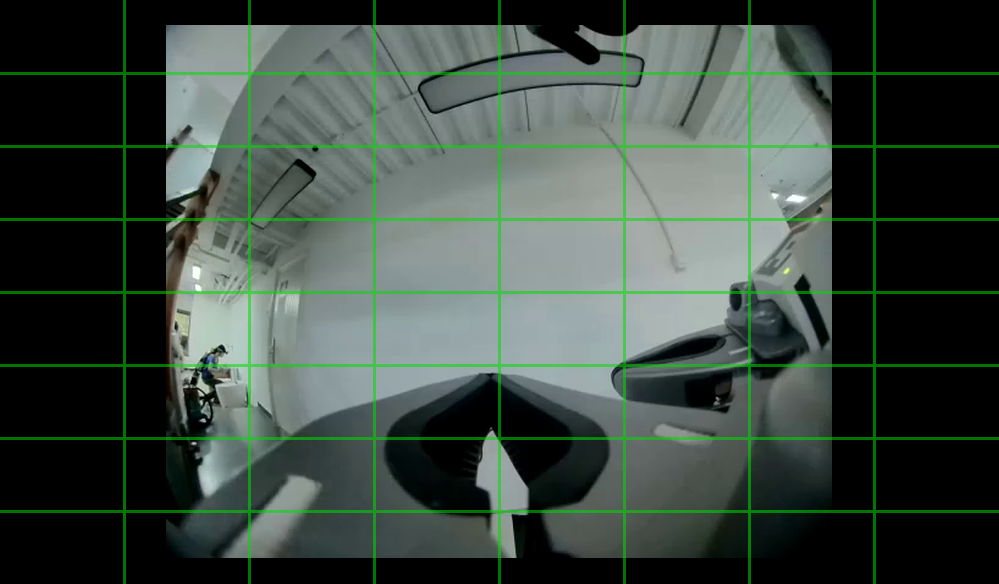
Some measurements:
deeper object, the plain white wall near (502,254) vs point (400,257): Point (400,257).
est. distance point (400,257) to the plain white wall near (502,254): 67 cm.
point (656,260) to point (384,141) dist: 196 cm.
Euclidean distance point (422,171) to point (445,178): 29 cm.
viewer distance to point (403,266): 105 cm.
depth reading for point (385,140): 101 cm.
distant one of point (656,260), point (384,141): Point (384,141).
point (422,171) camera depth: 124 cm.
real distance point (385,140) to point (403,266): 104 cm.
